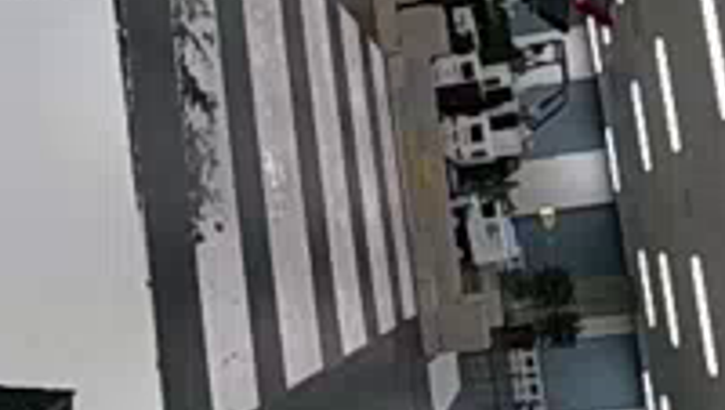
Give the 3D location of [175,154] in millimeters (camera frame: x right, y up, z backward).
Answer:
(-611, 167, -2566)

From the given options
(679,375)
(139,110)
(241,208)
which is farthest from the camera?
(679,375)

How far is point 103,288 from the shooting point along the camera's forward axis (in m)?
0.674

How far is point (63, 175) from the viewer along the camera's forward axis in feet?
2.102

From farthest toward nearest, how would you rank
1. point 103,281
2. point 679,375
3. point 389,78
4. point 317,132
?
point 679,375
point 389,78
point 317,132
point 103,281

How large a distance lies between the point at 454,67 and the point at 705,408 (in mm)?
4777

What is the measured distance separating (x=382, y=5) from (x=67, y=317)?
6.301m

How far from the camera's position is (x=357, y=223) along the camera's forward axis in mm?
4919

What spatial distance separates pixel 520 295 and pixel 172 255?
12416 millimetres

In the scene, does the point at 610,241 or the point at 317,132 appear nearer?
the point at 317,132

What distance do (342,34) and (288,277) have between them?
2241 mm

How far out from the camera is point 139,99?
2.370m

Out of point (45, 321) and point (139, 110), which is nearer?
point (45, 321)

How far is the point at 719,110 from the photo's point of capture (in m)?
6.347

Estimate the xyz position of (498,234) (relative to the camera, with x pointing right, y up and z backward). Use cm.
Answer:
(161.0, -34.0, -940.0)

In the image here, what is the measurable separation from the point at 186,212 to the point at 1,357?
6.820 feet

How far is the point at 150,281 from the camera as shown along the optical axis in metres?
2.297

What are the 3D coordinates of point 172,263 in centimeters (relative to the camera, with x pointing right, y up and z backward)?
(-59.2, -17.9, -245.0)

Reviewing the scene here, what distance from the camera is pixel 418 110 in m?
7.506

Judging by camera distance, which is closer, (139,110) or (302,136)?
(139,110)

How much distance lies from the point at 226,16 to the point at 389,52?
367.3 centimetres

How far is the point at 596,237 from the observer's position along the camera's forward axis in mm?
13902

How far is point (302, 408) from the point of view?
3440mm
